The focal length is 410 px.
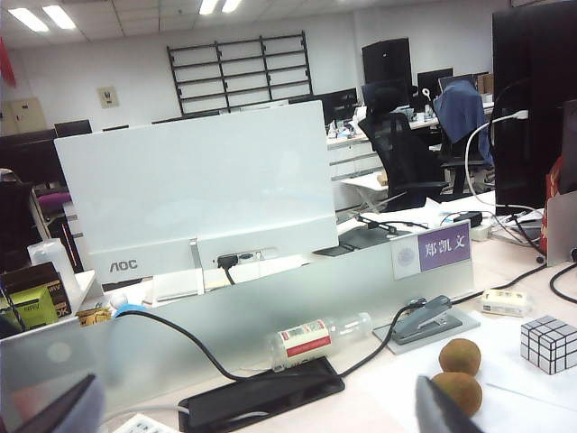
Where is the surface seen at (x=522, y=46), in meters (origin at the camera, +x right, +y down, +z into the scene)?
(0.550, -0.416, 1.000)

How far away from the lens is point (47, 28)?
18.361 feet

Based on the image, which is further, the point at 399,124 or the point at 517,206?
the point at 399,124

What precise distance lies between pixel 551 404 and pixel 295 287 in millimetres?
424

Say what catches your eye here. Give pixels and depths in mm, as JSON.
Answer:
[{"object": "plastic bottle", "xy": [316, 338], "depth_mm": 724}, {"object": "stapler", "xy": [427, 320], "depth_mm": 758}, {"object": "kiwis", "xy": [461, 354], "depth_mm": 627}]

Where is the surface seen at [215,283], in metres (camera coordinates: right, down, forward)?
(-0.177, 0.144, 0.891)

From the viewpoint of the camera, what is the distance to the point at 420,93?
5387 millimetres

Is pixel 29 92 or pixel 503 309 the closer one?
pixel 503 309

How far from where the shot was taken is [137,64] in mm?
6472

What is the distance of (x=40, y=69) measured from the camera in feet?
20.312

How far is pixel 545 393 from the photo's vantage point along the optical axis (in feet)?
1.913

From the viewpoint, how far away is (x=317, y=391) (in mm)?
660

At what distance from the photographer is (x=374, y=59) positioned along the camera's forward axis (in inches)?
267.51

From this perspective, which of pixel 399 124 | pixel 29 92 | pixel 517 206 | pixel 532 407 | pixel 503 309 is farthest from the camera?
pixel 29 92

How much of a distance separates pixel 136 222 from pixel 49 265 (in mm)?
216

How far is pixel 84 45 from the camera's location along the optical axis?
625.7 centimetres

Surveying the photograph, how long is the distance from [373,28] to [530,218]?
21.363 feet

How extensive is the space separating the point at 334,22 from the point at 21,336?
7.072m
